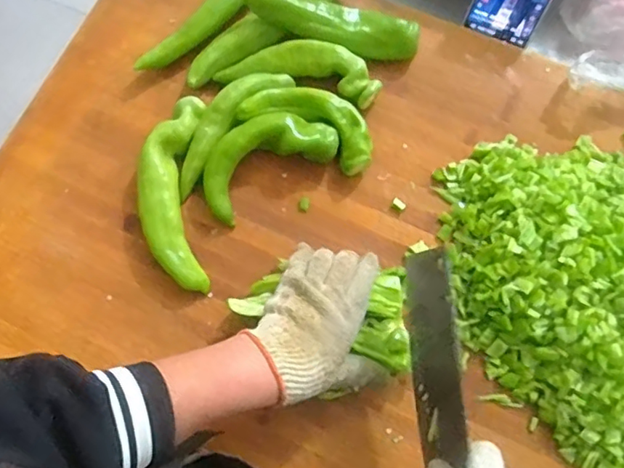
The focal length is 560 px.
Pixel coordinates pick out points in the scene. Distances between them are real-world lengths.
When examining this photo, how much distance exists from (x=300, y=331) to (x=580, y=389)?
0.26m

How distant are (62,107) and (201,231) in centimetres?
21.6

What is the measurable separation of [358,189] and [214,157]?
15.2cm

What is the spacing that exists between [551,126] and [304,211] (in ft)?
0.92

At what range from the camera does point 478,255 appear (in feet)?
1.81

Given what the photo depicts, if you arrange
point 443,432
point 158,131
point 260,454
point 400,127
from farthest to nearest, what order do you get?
point 400,127 → point 158,131 → point 260,454 → point 443,432

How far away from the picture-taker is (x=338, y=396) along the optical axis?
533mm

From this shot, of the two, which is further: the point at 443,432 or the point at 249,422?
the point at 249,422

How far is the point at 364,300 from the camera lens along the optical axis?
0.50 meters

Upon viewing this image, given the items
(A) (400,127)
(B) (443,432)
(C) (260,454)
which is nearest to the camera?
(B) (443,432)

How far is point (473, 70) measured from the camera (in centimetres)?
63.2

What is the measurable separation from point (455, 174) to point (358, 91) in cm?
13.2

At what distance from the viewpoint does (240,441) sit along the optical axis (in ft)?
1.63

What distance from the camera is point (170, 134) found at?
1.837ft

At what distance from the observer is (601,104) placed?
2.046 ft

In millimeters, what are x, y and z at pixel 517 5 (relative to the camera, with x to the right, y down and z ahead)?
(222, -248, 625)

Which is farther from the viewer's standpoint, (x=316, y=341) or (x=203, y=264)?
(x=203, y=264)

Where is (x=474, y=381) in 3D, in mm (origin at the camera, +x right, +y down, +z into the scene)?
(152, 139, 539)

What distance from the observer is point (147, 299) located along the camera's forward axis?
21.77 inches

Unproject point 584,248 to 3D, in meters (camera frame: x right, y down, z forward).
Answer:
(0.245, 0.013, 0.522)

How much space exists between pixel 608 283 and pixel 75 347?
502 mm

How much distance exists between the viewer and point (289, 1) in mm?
579

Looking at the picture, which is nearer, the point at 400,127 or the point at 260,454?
the point at 260,454
